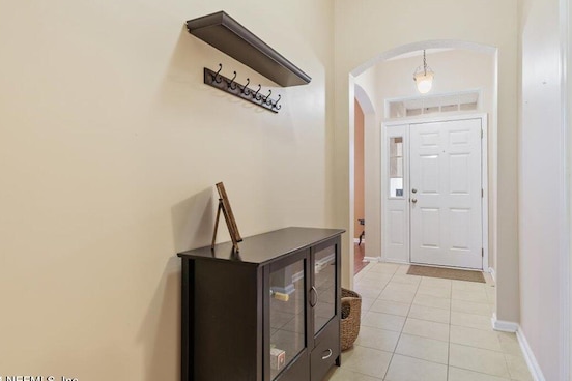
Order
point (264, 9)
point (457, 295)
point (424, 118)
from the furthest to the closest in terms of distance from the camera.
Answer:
point (424, 118), point (457, 295), point (264, 9)

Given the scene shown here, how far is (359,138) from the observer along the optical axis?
6874mm

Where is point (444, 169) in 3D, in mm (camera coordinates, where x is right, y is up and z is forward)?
(2257, 307, 4445)

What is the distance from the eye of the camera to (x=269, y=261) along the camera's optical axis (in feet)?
4.23

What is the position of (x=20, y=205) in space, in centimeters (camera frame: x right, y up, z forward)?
(-73, -4, 90)

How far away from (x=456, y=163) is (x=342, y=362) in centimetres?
339

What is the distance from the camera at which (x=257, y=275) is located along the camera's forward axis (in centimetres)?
124

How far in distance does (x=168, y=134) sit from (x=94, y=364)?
33.9 inches

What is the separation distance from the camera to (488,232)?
165 inches

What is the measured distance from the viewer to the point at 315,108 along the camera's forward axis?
2.70 m

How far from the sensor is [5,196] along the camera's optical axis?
87cm

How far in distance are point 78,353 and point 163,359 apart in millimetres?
371

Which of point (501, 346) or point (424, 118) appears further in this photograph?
point (424, 118)

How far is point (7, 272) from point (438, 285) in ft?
12.8

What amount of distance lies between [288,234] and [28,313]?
1248mm

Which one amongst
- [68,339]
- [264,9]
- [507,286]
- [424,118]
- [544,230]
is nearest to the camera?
[68,339]

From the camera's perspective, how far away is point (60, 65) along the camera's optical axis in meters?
0.98

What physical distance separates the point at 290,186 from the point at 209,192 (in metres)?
0.85

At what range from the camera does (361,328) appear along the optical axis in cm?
262

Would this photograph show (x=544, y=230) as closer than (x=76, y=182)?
No

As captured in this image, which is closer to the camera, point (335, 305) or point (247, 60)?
point (247, 60)

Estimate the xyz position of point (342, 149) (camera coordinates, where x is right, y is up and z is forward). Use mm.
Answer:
(563, 409, 3116)

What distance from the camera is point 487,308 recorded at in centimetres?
299
